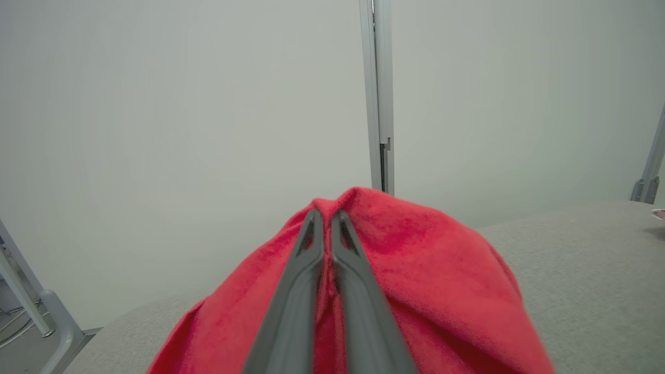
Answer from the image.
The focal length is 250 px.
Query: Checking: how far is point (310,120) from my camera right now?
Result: 64.7 centimetres.
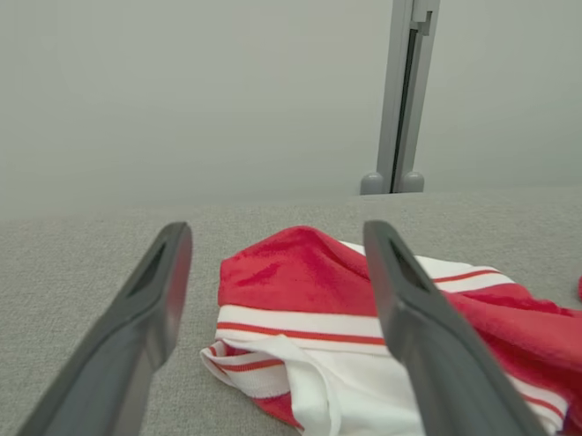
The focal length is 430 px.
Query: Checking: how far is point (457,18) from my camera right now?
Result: 64.1 centimetres.
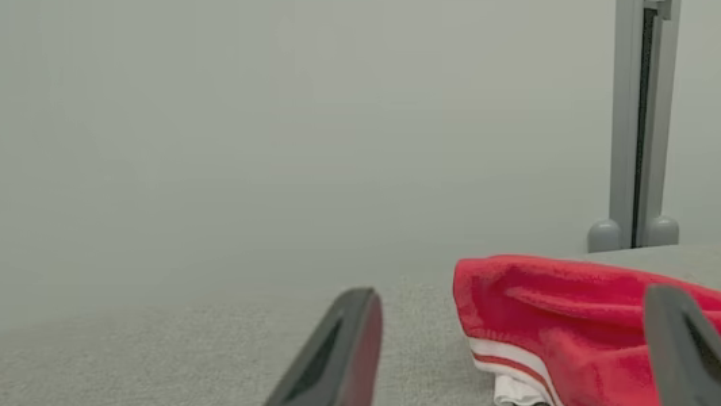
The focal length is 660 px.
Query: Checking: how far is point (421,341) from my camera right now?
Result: 36.9 centimetres.
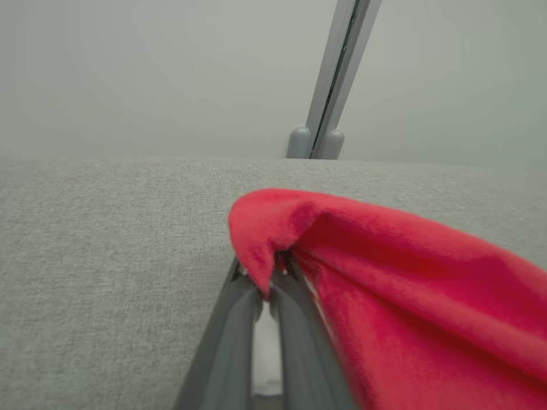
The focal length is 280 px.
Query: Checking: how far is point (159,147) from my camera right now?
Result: 55.0 centimetres.
